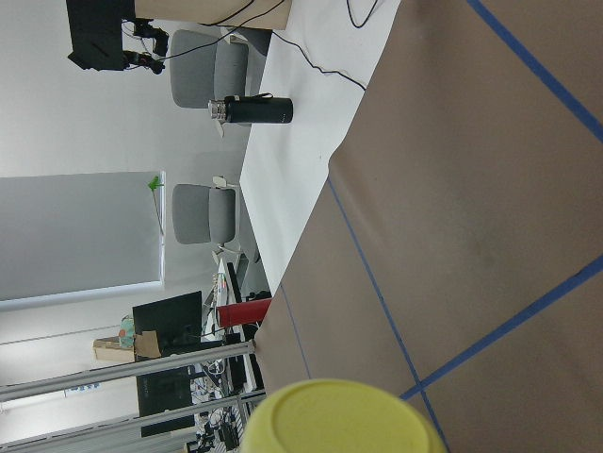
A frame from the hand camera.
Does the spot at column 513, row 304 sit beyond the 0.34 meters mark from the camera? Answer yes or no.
yes
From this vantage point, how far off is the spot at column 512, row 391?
It's roughly 46.3 centimeters from the lens.
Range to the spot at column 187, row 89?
The depth is 252.3 centimeters.
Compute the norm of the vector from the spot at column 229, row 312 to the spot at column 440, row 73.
My estimate is 98.0 centimeters.
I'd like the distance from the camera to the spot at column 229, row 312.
I'd estimate 130.4 centimeters.
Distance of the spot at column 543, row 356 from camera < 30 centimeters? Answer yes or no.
no
